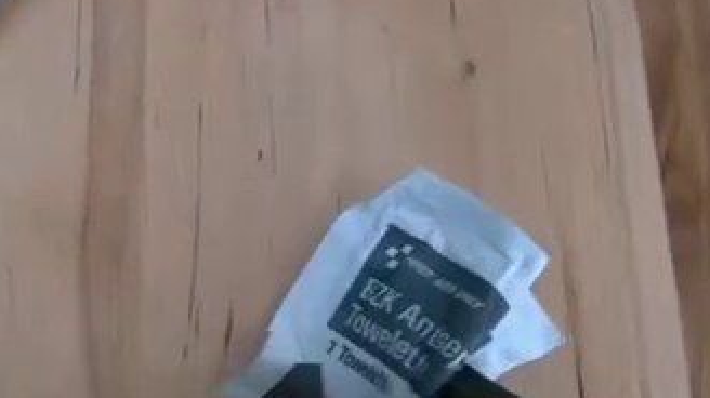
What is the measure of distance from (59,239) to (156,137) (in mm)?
21

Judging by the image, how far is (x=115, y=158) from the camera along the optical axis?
0.348 feet

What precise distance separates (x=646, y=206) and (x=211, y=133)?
2.65 inches

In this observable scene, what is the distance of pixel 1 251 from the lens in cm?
10.2

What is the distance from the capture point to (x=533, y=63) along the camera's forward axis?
114 millimetres

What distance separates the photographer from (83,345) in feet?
0.325

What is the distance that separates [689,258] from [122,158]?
0.286ft

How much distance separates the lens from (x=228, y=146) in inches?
4.24

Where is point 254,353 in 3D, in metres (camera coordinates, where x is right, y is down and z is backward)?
(-0.015, 0.023, -0.100)

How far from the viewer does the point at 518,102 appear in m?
0.112

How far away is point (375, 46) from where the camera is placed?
0.113 metres

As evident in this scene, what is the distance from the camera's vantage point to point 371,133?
109 mm

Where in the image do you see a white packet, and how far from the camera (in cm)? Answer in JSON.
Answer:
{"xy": [423, 349], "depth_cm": 9.8}

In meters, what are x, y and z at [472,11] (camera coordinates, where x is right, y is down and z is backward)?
(0.018, -0.029, -0.115)
